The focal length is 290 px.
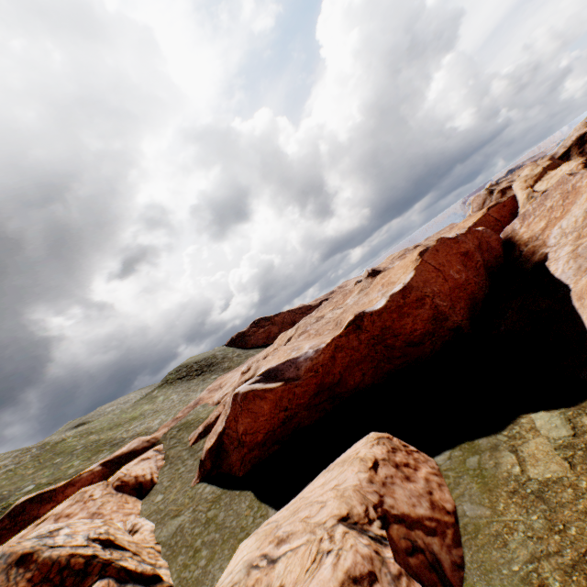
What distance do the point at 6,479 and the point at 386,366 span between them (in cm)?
5121

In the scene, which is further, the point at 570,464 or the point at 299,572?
the point at 570,464

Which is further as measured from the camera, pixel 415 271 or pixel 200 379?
pixel 200 379

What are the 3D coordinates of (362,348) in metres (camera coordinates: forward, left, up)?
(23.83, -5.62, -4.43)

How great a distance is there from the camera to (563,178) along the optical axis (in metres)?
32.5

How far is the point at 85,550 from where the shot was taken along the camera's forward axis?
1374 centimetres

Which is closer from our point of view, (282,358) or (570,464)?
(570,464)

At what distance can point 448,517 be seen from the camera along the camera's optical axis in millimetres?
11844

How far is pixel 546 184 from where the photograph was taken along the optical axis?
143 feet

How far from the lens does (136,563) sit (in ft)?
46.2

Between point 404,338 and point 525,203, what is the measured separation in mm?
35964

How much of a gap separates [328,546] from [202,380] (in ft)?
161

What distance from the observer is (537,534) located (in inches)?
402

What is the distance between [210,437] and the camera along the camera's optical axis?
2375cm

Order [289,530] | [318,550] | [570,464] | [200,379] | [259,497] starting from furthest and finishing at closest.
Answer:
[200,379], [259,497], [570,464], [289,530], [318,550]

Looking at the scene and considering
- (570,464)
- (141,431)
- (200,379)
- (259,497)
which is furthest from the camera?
(200,379)

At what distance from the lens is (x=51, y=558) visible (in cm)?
1300

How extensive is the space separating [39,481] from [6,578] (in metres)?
30.2

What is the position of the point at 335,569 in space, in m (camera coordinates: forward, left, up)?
(8.47, -1.20, -7.95)

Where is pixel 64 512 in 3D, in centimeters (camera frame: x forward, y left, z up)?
(2141, 1669, -1595)

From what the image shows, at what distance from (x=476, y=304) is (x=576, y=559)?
2277cm

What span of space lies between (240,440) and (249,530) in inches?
248

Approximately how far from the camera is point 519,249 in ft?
112
